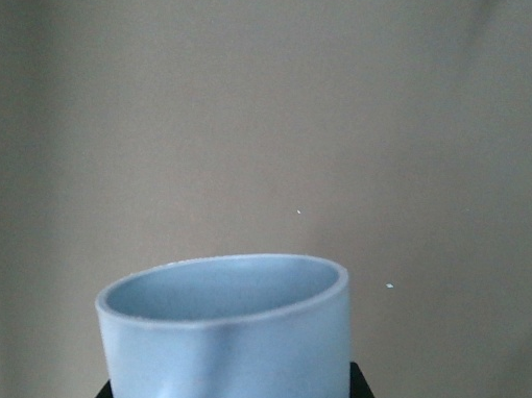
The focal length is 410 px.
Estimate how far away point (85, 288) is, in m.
0.565
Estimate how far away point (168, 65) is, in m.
0.424
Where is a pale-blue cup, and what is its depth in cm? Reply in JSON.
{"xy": [227, 347], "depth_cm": 9.3}
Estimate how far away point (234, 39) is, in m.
0.408
